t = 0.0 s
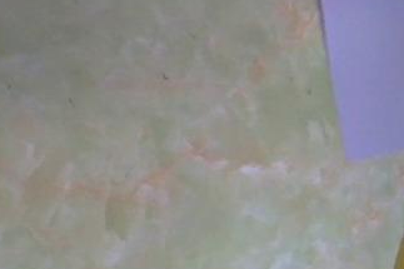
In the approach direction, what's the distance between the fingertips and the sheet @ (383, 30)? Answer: 10.3 in ahead.
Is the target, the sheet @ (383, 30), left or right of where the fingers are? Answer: Right, no doubt.
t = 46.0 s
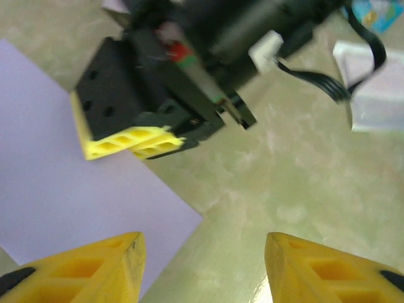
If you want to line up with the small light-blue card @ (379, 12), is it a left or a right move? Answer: From what I can see, right.
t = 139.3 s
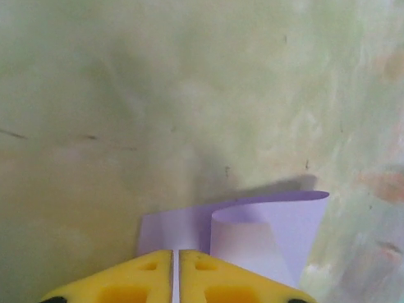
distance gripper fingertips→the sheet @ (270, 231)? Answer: I estimate 1.9 in.
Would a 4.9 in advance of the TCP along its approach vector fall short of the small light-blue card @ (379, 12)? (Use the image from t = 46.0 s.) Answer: yes
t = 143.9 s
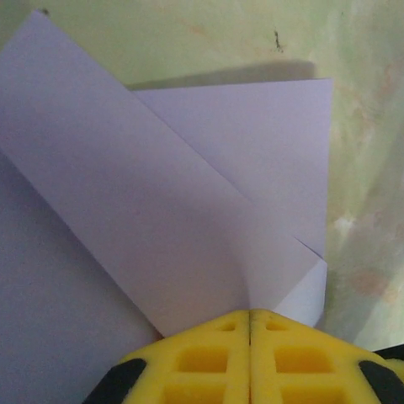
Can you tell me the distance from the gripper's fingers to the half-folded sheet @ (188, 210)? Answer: 1.5 in away.
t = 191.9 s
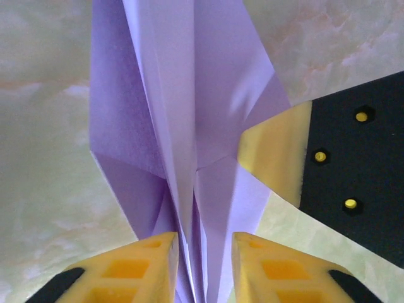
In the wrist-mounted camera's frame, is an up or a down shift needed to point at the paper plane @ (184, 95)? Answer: Move up in the image.
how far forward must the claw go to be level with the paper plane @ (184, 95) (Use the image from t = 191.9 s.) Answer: Approx. 1.6 in.
